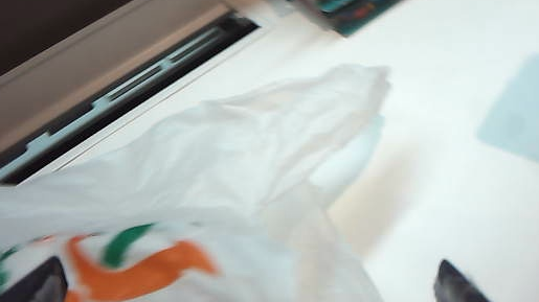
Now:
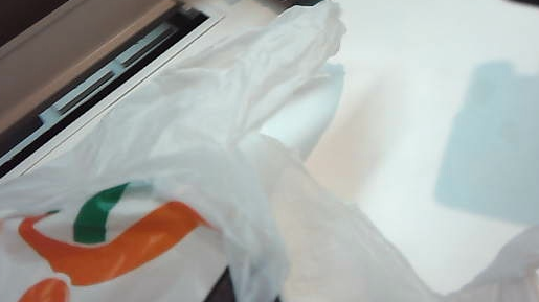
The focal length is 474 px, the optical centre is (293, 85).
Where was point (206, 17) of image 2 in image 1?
[256, 26]
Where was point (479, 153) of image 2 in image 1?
[510, 184]
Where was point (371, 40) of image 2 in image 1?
[412, 66]
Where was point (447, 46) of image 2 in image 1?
[486, 80]
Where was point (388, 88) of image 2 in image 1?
[426, 113]
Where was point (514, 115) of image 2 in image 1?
out of view
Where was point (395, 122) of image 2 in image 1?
[430, 147]
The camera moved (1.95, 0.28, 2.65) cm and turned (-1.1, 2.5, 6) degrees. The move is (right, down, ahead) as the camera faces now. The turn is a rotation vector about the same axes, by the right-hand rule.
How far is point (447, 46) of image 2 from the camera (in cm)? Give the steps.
In image 1: (486, 80)
Lens distortion: small
With the camera's turn undone = (486, 80) rotated by (1.1, -2.5, -6) degrees = (460, 52)
Shift in x = 460 - 447 = 13 px
Pixels from centre = 460 - 293 = 167 px
Depth = (focal length * move right - pixels from centre * move ahead) / shift = (474 * 1.95 - 167 * 2.65) / 13 = (924.3 - 442.55) / 13 = 481.75 / 13 = 37.1 cm
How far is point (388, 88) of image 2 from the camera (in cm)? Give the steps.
In image 1: (426, 113)
Lens distortion: small
With the camera's turn undone = (426, 113) rotated by (1.1, -2.5, -6) degrees = (406, 91)
Shift in x = 406 - 388 = 18 px
Pixels from centre = 406 - 293 = 113 px
Depth = (focal length * move right - pixels from centre * move ahead) / shift = (474 * 1.95 - 113 * 2.65) / 18 = (924.3 - 299.45) / 18 = 624.85 / 18 = 34.7 cm
